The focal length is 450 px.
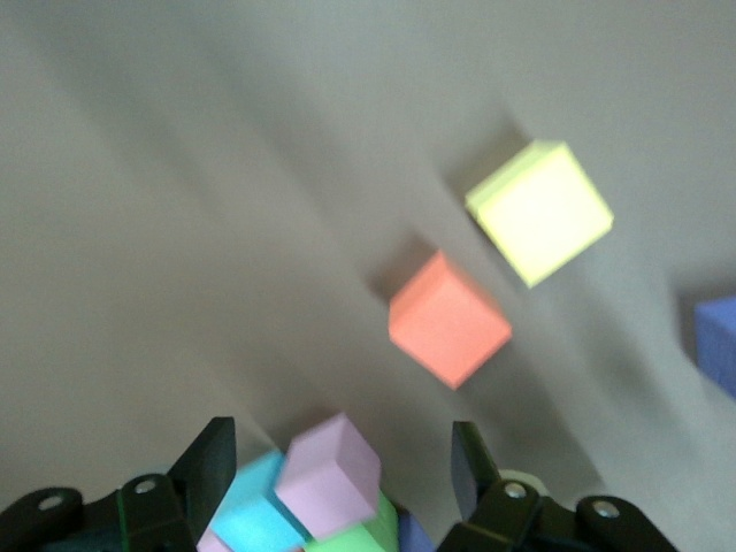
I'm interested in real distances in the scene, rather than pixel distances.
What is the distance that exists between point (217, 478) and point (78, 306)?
31.9 cm

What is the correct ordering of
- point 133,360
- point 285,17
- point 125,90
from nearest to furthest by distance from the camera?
point 285,17 < point 125,90 < point 133,360

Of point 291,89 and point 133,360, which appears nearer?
point 291,89

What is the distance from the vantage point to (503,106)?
1.026 feet

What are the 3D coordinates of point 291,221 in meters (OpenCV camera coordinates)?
(-0.062, -0.046, 0.347)

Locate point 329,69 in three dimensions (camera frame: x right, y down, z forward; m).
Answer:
(-0.030, -0.149, 0.312)

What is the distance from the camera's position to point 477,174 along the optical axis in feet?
1.078

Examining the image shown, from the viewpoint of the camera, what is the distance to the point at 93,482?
44.0 cm

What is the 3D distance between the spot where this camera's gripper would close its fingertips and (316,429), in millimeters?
258

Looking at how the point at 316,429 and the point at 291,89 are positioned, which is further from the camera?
the point at 316,429

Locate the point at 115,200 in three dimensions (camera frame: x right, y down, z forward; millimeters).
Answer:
(-202, -63, 350)

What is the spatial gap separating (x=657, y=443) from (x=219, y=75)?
47.2cm

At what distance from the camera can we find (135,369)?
39.6 cm

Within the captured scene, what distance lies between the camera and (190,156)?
33.6 cm

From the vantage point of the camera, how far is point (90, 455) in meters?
0.430

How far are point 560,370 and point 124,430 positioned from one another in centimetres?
40.1

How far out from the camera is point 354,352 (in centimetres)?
38.1

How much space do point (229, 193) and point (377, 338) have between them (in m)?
0.166

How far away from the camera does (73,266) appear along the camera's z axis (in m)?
0.369

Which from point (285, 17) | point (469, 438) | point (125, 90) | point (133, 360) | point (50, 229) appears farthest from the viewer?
point (133, 360)

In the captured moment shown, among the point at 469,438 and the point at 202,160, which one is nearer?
the point at 469,438

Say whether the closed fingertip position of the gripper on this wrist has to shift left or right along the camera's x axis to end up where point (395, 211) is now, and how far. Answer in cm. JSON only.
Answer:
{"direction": "right", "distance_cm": 2.8}

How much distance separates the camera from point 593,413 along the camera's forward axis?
1.269 ft

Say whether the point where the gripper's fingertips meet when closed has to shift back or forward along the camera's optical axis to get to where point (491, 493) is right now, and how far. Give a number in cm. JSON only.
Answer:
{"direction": "back", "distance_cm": 5.5}

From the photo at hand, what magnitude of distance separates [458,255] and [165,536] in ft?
0.964

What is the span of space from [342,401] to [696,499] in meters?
0.340

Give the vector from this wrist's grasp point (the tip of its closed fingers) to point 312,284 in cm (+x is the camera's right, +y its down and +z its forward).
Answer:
(-3.8, -5.9, 19.9)
